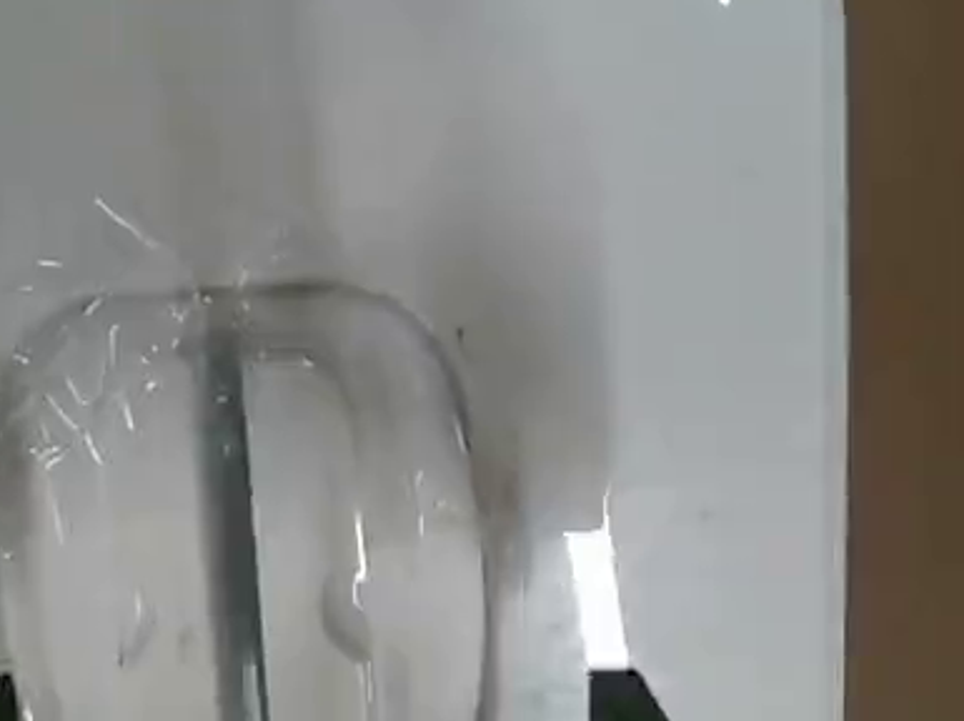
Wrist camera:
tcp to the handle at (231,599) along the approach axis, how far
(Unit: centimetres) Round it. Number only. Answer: 2
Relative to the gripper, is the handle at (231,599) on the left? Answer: Yes
